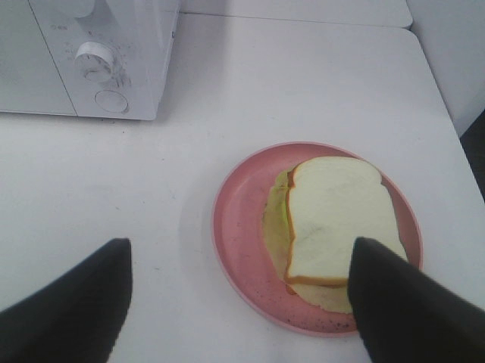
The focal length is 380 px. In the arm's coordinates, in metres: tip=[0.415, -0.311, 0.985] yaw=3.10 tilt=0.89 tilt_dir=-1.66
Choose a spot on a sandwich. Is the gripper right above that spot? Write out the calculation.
Sandwich: at (333, 219)
Where the gripper would land: (218, 345)
Gap right in the image ≈ 0.107 m
Gap up in the image ≈ 0.107 m
Image right, in the arm's axes = (cos(yaw), sin(yaw)) = (cos(3.10), sin(3.10)) = (-0.999, 0.042)
Image up, in the arm's axes = (-sin(yaw), cos(yaw)) = (-0.042, -0.999)
Move = gap right × image right + gap up × image up = 0.107 × (-0.999, 0.042) + 0.107 × (-0.042, -0.999) = (-0.111, -0.102) m
Goal = tip + move = (0.415, -0.311) + (-0.111, -0.102) = (0.304, -0.413) m
Length of the move = √((-0.111)² + (-0.102)²) = 0.151 m
Lined up (within 0.02 m)? 0.151 ≥ 0.02, so no
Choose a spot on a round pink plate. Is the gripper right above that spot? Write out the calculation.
Round pink plate: at (242, 219)
Where the gripper would land: (218, 345)
Gap right in the image ≈ 0.023 m
Gap up in the image ≈ 0.123 m
Image right, in the arm's axes = (cos(yaw), sin(yaw)) = (cos(3.10), sin(3.10)) = (-0.999, 0.042)
Image up, in the arm's axes = (-sin(yaw), cos(yaw)) = (-0.042, -0.999)
Move = gap right × image right + gap up × image up = 0.023 × (-0.999, 0.042) + 0.123 × (-0.042, -0.999) = (-0.028, -0.122) m
Goal = tip + move = (0.415, -0.311) + (-0.028, -0.122) = (0.387, -0.433) m
Length of the move = √((-0.028)² + (-0.122)²) = 0.125 m
Lined up (within 0.02 m)? 0.125 ≥ 0.02, so no
